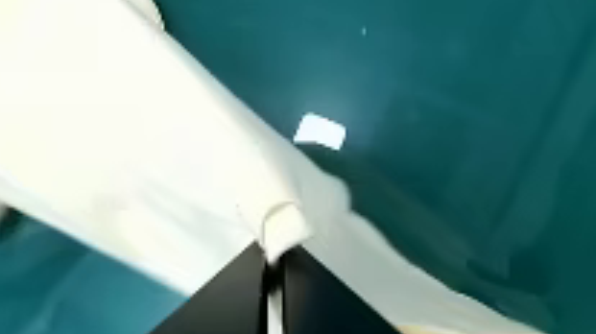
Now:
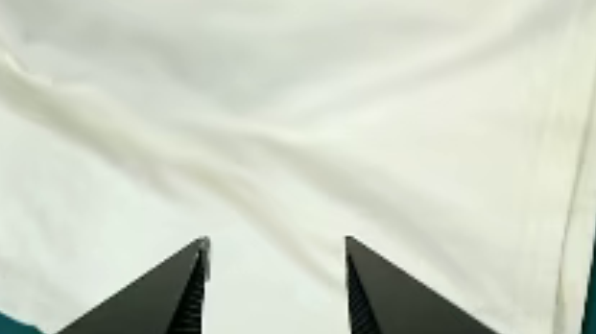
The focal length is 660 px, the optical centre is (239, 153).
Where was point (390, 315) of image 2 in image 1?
on the gripper
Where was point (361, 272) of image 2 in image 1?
on the gripper
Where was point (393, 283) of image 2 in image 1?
on the gripper
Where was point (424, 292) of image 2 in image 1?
on the gripper
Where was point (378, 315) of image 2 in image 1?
on the gripper
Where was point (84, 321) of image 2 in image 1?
on the gripper
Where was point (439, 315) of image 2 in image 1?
on the gripper
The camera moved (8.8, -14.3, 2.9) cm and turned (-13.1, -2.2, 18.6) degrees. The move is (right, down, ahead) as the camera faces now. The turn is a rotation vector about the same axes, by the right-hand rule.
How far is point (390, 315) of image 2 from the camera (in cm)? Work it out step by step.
Same point in image 1: it moves with the camera, so can't triangulate
Depth by eye ~ 12.8 cm
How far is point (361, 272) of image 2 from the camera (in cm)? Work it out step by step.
Same point in image 1: it moves with the camera, so can't triangulate
Depth by eye ~ 14.9 cm
